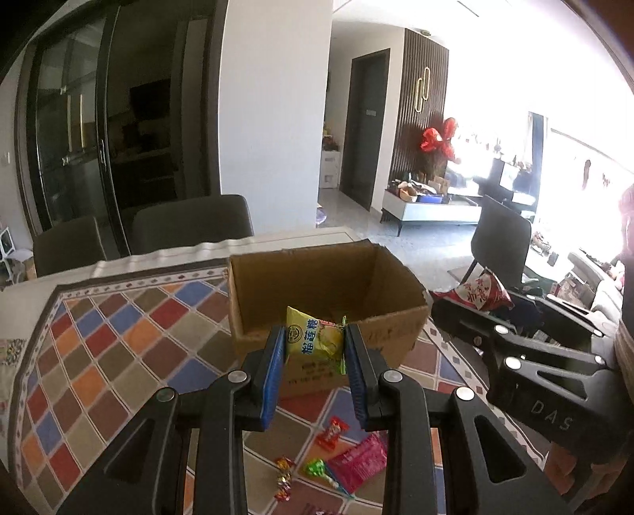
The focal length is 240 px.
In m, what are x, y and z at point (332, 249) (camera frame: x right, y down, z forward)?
(0.026, -0.029, 0.351)

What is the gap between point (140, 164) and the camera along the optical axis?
231.4 centimetres

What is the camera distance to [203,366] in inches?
13.00

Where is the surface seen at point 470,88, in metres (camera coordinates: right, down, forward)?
(1.938, -2.250, 1.916)

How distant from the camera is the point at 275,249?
2.065ft

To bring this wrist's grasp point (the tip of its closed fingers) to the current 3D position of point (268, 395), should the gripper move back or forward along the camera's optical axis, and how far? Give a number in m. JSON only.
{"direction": "back", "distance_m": 0.058}

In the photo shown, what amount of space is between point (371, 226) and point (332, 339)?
2564 mm

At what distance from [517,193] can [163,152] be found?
487.6 centimetres

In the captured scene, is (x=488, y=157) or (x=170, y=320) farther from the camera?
(x=488, y=157)

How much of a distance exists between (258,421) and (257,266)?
0.914 feet

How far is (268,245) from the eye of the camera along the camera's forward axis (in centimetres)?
64.5

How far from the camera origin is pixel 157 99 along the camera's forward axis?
2.131m

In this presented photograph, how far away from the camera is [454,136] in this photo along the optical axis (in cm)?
224.0

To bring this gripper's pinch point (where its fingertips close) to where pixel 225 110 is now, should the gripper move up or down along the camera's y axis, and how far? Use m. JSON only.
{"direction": "up", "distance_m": 0.858}

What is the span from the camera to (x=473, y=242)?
1260 mm

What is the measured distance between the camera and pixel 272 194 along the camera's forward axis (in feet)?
4.544

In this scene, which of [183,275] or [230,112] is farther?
[230,112]

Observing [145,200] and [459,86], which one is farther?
[145,200]

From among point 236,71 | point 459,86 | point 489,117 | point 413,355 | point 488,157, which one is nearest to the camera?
point 413,355

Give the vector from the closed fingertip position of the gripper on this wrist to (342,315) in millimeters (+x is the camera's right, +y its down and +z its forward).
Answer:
(51, 47, 296)

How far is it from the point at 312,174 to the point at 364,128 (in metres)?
2.132

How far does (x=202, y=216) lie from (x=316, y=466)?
2.157 ft

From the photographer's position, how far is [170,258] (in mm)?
563

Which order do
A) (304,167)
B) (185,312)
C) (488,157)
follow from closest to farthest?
(185,312) → (304,167) → (488,157)

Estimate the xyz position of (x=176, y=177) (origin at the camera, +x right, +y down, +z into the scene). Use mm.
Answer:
(-907, -608, 1346)

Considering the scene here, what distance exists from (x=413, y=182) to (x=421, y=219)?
0.394m

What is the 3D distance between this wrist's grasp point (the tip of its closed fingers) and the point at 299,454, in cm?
22.2
